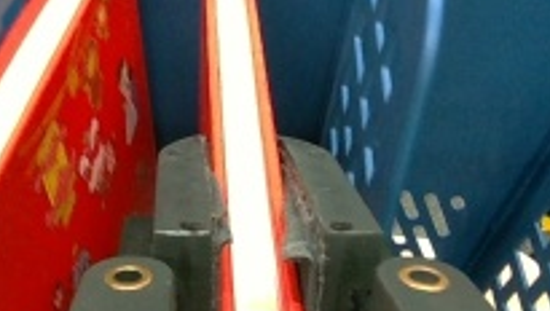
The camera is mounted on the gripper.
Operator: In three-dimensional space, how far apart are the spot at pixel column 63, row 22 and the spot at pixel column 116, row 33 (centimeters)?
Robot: 3.3 cm
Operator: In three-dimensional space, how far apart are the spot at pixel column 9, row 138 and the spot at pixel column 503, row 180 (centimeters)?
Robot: 19.9 cm
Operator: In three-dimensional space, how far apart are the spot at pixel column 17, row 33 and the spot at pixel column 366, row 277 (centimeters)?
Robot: 8.8 cm
